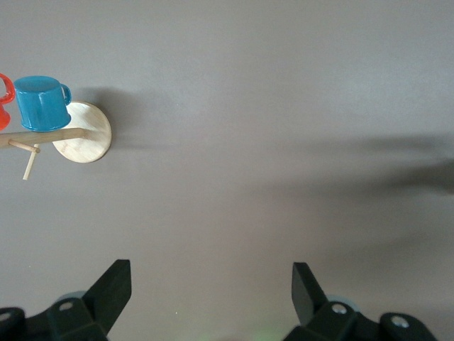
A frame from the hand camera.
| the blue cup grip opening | 8.2 centimeters |
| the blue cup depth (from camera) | 42.7 centimeters |
